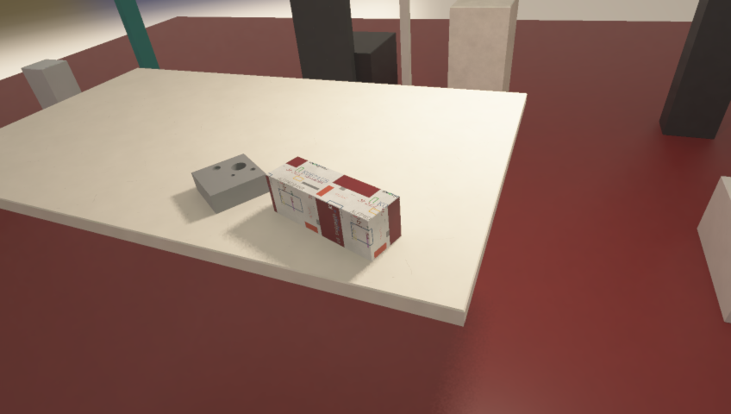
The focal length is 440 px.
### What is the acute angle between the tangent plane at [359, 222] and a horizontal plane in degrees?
89

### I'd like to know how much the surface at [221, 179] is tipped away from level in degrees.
0

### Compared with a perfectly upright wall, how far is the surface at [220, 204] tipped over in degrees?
0

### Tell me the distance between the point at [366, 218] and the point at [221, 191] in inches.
11.5

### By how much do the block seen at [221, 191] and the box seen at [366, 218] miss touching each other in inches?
2.1

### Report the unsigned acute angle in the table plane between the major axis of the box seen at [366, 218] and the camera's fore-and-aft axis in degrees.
46

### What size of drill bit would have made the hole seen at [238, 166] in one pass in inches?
1.1

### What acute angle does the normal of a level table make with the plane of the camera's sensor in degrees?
36

